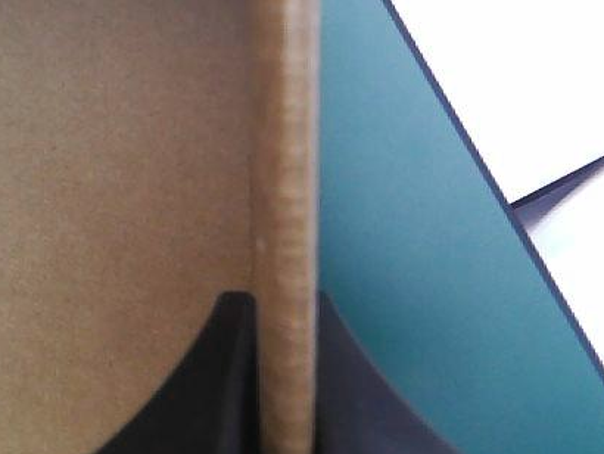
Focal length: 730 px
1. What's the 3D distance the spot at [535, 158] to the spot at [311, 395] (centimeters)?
22.3 cm
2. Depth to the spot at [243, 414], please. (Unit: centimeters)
9.1 cm
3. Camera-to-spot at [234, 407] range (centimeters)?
8.7 cm
